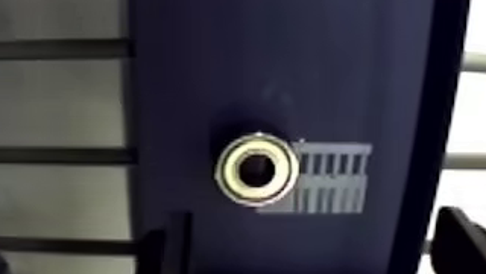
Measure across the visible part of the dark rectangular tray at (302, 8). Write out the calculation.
Physical size ≈ 13.3 cm
Opposite edges: (131, 105), (453, 105)
Apparent size = 453 - 131 = 322 px
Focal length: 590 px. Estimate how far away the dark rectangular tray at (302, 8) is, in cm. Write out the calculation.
Distance from the camera = focal length · physical size / apparent size = 590 · 13.3 / 322 = 24.4 cm
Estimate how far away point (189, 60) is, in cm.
23.4
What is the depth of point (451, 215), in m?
0.16
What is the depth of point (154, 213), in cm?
26.4
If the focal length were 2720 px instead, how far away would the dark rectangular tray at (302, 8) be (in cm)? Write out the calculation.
Distance from the camera = focal length · physical size / apparent size = 2720 · 13.3 / 322 = 112.3 cm
